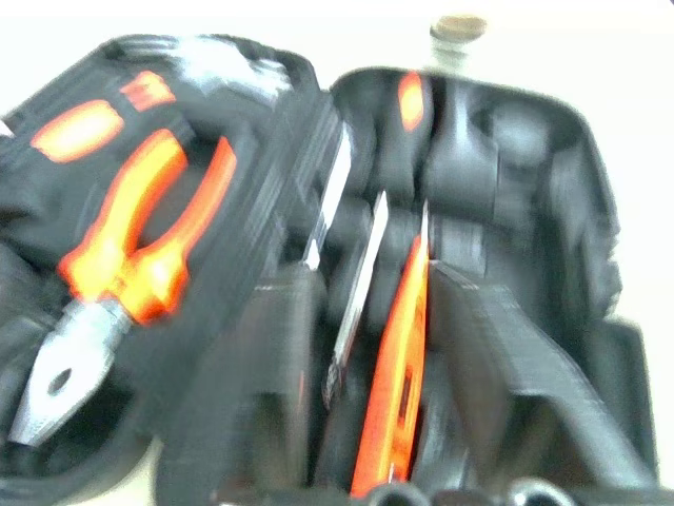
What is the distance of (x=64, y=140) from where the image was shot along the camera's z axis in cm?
19.0

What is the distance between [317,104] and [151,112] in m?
0.09

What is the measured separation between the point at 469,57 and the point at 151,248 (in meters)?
0.26

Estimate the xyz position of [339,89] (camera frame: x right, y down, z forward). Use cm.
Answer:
(0.2, -9.3, 23.4)

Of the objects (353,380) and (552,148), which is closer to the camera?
(353,380)

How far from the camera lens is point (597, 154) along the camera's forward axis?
197 mm

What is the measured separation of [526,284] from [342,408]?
0.10m

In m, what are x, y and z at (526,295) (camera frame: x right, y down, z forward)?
(0.080, 0.017, 0.173)

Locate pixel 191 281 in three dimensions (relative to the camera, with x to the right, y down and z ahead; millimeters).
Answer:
(-54, 10, 156)

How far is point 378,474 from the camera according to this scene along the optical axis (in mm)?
119

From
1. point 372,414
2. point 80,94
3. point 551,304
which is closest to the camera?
point 372,414

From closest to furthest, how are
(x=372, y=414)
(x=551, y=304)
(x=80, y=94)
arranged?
1. (x=372, y=414)
2. (x=551, y=304)
3. (x=80, y=94)

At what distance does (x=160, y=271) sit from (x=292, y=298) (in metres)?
0.07

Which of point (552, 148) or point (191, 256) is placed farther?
point (552, 148)

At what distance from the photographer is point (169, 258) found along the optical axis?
0.16m

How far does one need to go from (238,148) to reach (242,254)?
6.1cm

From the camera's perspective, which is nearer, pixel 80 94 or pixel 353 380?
pixel 353 380

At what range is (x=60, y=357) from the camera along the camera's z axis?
0.14 m

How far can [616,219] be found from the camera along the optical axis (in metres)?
0.17

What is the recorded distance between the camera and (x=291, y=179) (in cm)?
18.7

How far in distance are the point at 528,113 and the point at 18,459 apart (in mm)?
265

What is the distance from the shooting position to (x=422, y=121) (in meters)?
0.21

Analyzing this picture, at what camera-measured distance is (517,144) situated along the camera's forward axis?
0.701 ft
